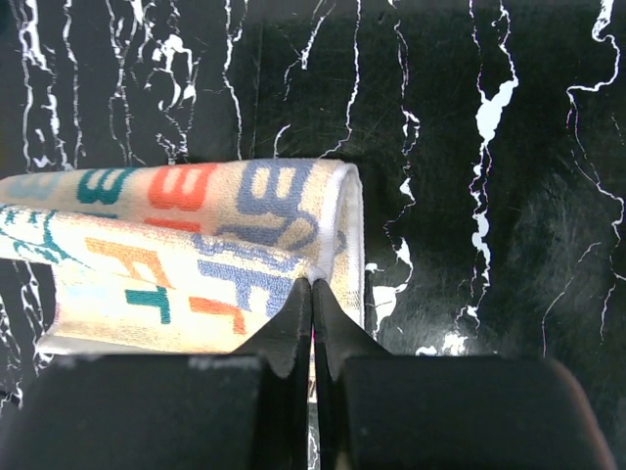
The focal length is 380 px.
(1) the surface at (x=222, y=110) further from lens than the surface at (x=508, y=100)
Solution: Yes
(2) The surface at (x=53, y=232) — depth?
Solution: 187 mm
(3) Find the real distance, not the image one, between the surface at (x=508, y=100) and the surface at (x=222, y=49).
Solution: 159 mm
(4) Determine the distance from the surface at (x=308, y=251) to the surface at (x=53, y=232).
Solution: 128 mm
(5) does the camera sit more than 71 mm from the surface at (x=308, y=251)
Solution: Yes
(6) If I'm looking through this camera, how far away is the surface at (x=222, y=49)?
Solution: 224 mm
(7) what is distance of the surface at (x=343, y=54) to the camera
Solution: 198 mm
